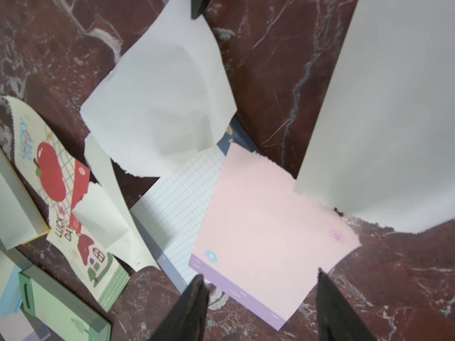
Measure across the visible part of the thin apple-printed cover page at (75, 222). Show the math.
Actual size ~ 23.3 cm
Endpoints: (24, 102), (111, 306)
Size in pixels = sqrt((111 - 24)**2 + (306 - 102)**2) = 222 px
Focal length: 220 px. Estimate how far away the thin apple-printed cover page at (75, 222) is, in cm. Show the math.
Depth = focal length * actual size / size in pixels = 220 * 23.3 / 222 = 23.1 cm
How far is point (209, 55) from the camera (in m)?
0.131
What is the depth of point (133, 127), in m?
0.154
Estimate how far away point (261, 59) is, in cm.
13.2
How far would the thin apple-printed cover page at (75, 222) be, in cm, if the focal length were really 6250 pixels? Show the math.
Depth = focal length * actual size / size in pixels = 6250 * 23.3 / 222 = 656.0 cm
